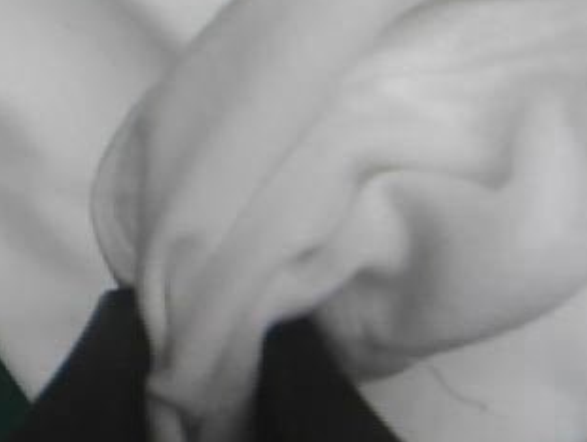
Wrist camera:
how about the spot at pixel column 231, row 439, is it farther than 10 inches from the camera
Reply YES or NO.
NO.
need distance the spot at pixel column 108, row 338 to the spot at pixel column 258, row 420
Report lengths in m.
0.018 metres.
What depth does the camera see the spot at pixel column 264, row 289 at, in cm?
11.3 centimetres.
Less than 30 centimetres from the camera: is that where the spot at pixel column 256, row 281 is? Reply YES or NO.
YES.
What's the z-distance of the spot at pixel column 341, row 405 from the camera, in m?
0.094 metres.
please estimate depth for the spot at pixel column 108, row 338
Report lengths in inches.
4.1 inches.
